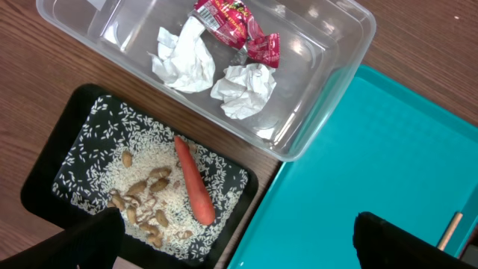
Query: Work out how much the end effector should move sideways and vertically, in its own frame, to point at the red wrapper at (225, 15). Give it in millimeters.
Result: Left 20 millimeters, up 74 millimeters.
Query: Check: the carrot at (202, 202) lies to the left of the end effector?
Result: Yes.
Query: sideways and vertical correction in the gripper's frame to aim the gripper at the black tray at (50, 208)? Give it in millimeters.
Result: Left 271 millimeters, down 173 millimeters.
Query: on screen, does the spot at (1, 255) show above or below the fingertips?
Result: Below.
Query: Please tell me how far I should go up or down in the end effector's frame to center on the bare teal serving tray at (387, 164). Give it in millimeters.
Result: Down 129 millimeters.
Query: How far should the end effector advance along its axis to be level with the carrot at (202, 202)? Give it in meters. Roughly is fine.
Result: 0.18 meters.
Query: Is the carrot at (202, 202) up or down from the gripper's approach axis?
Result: Down.
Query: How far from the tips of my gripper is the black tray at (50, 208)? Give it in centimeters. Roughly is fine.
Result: 37 centimeters.
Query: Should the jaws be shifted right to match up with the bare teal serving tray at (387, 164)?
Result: Yes.
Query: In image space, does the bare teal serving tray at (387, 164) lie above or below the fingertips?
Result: Above.
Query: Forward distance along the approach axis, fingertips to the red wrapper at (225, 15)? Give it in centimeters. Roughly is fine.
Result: 28 centimeters.
